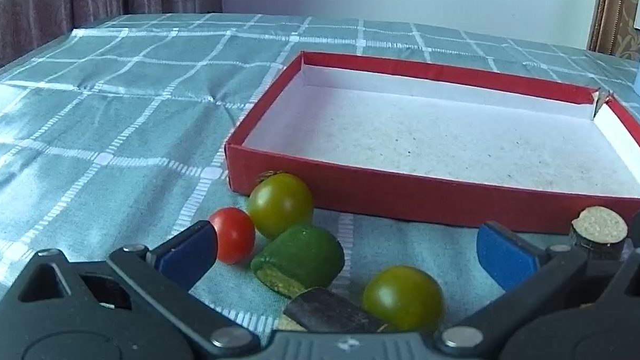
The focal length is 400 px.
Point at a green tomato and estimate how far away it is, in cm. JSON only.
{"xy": [402, 297], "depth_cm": 14.1}
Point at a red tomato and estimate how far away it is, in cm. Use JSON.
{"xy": [232, 234], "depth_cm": 17.6}
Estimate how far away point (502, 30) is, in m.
1.089
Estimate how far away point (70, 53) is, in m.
0.454
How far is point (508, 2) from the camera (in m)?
1.048
